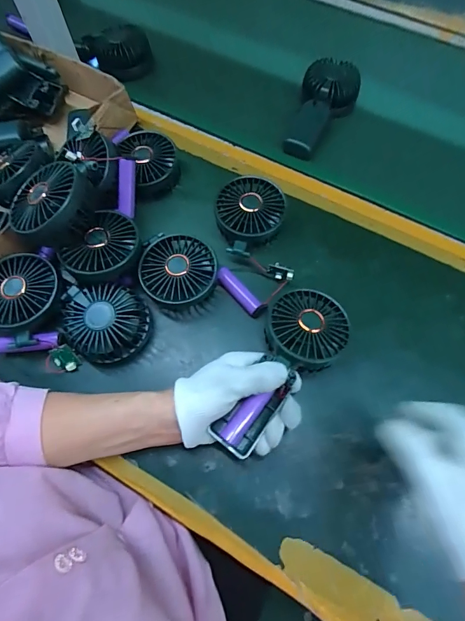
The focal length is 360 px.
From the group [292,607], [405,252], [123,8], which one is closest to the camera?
[405,252]

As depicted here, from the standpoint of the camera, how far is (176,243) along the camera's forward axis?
16.72 inches

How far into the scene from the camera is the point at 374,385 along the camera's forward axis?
396mm

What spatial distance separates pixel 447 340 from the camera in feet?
1.335

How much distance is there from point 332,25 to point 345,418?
0.721m

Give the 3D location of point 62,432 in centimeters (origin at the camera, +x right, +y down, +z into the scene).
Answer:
(-15.4, 10.9, 33.6)

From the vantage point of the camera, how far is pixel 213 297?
1.413 ft

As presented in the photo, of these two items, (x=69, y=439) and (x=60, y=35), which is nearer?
(x=69, y=439)

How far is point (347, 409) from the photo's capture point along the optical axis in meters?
0.387

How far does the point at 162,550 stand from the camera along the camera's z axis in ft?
1.197

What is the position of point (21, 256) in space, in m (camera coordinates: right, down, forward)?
(-0.237, -0.062, 0.411)

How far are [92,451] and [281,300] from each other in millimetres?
233

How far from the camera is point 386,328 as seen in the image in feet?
1.343

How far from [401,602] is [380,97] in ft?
2.468

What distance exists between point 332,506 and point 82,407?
0.845ft

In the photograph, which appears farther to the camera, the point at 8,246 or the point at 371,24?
the point at 371,24

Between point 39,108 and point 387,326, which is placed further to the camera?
point 39,108

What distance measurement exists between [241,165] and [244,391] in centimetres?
32.6

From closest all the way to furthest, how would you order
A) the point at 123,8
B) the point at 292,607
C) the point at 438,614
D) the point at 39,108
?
the point at 438,614 → the point at 39,108 → the point at 123,8 → the point at 292,607

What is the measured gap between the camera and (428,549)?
0.341 metres

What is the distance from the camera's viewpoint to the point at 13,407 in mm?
342

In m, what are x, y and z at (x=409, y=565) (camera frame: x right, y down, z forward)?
(0.163, 0.232, 0.337)

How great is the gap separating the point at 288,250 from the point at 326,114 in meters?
0.245
